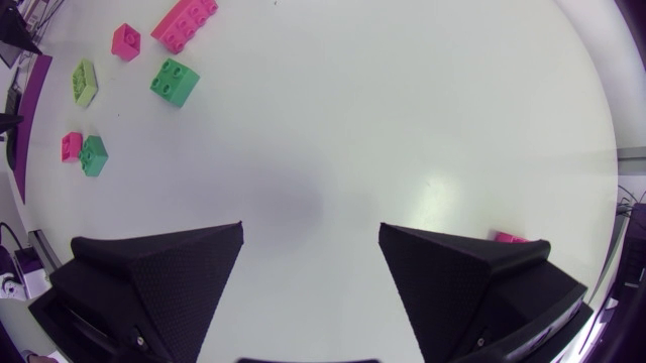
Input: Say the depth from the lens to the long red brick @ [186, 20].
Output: 14.4 centimeters
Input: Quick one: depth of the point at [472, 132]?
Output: 16.3 centimeters
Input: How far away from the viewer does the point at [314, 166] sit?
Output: 16.5 centimeters
